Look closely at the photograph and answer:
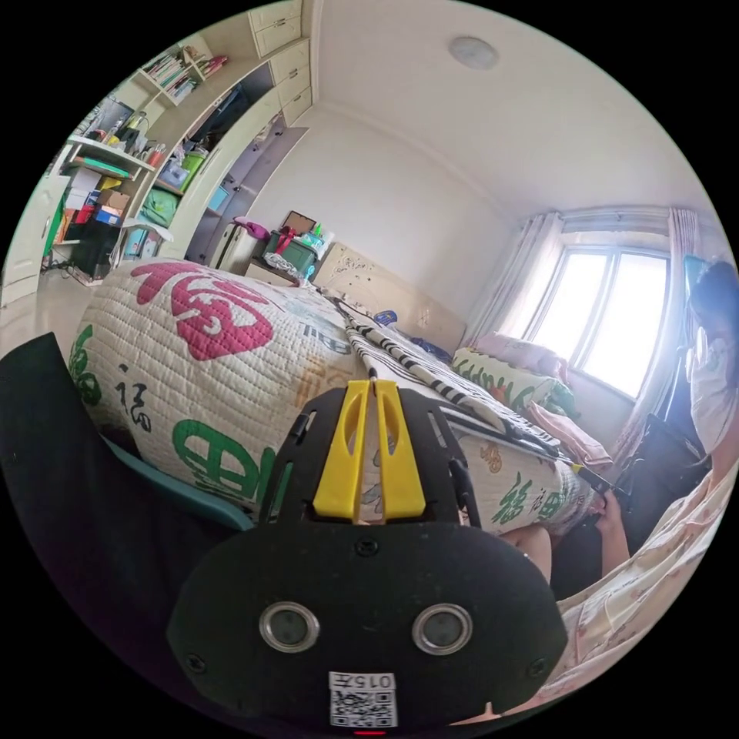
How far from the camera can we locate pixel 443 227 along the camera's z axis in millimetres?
2399

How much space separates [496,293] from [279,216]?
9.397 feet

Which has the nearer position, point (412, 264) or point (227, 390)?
point (227, 390)

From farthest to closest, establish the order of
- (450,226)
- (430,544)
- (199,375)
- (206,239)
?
(450,226) → (206,239) → (199,375) → (430,544)

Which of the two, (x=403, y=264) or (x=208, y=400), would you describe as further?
(x=403, y=264)

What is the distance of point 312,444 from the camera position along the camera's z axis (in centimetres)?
8.1

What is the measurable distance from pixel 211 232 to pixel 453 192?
3140 millimetres

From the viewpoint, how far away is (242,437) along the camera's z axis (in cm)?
17.7

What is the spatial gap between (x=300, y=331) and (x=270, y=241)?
2226mm

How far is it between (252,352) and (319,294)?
1926 mm

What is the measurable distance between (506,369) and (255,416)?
62.69 inches

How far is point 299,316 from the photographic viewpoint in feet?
1.162

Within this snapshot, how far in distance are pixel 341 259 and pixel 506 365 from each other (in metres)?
2.054

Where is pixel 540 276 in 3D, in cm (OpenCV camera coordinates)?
(206.0, -124.6, 205.5)

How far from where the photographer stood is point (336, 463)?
7.5 centimetres

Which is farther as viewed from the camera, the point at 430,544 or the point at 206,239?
the point at 206,239

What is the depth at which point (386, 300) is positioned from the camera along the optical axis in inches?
101.75

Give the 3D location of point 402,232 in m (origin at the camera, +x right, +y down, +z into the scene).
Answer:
(0.347, -1.808, 2.348)

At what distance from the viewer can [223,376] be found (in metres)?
0.174

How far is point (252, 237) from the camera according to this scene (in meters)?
1.727

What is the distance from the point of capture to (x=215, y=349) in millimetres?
173

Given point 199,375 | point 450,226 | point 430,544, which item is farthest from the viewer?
point 450,226

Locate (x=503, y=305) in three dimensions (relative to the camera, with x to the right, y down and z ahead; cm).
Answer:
(160.3, -87.9, 232.7)
